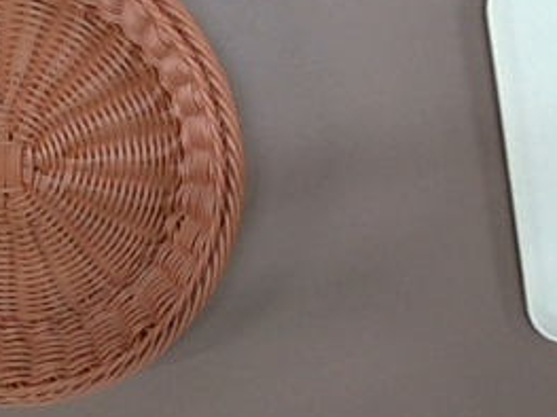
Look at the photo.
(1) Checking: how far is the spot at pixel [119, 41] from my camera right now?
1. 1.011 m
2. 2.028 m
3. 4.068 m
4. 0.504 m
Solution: 4.
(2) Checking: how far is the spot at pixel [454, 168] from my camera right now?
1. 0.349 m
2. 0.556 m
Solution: 2.
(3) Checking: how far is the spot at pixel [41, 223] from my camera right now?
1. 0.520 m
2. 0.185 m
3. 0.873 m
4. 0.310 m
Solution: 1.
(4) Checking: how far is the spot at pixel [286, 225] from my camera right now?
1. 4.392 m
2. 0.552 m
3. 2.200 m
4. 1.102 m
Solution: 2.
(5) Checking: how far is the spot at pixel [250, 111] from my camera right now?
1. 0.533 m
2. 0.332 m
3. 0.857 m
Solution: 1.
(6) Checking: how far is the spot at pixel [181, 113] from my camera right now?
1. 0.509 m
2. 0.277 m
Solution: 1.
